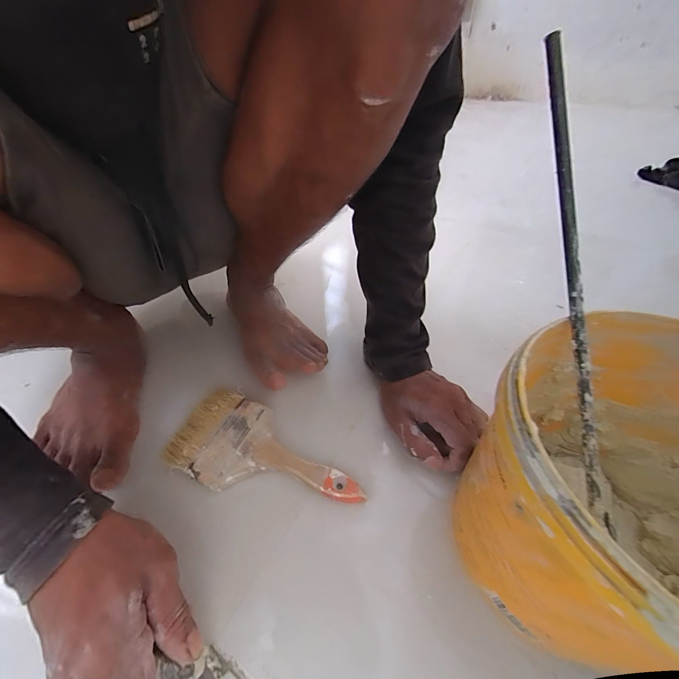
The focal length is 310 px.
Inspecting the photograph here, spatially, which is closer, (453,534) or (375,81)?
(375,81)

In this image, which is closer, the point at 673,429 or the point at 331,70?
the point at 331,70

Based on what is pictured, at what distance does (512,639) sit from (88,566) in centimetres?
30.2

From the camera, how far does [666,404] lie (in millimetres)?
243

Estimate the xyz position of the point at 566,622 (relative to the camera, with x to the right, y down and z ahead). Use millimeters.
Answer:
(122, 152, 167)

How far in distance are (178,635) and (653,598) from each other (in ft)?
0.885

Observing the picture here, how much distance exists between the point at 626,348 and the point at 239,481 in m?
0.361

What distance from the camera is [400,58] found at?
0.457ft

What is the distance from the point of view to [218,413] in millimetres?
348

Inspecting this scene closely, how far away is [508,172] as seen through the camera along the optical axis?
839mm

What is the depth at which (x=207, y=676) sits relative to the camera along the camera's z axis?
21.5cm

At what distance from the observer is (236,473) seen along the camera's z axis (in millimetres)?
308

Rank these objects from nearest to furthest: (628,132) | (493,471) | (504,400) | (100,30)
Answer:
1. (504,400)
2. (493,471)
3. (100,30)
4. (628,132)

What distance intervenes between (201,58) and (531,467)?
283 mm

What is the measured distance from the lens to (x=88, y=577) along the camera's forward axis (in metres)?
0.191

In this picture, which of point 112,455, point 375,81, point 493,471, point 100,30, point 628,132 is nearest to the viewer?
point 375,81

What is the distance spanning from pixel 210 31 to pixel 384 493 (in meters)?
0.365

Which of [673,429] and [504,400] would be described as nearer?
[504,400]

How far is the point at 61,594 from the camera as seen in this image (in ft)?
0.612

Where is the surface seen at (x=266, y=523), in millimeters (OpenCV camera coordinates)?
(-69, 174, 294)

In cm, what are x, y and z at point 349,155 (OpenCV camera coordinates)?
(0.6, -11.6, 19.6)

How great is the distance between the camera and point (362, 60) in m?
0.142

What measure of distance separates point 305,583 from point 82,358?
33.6 cm
